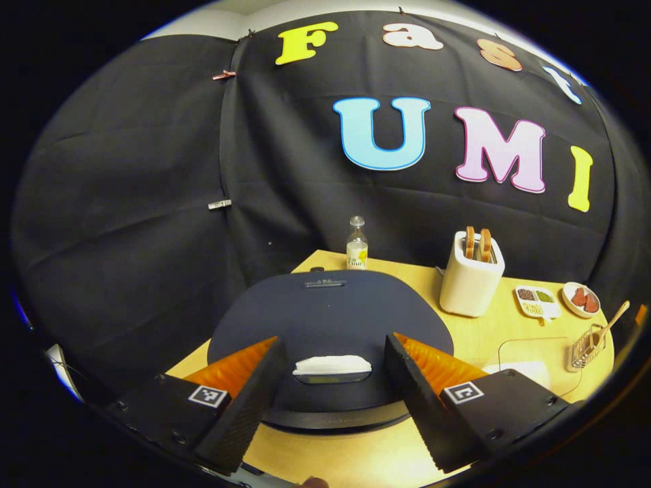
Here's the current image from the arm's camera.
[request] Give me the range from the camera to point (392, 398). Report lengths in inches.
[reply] 4.0 inches
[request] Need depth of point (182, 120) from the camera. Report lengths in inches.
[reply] 22.7 inches
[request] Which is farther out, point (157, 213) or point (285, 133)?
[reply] point (285, 133)
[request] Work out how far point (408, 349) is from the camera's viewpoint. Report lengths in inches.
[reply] 4.5 inches
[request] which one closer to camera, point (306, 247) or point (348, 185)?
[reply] point (348, 185)
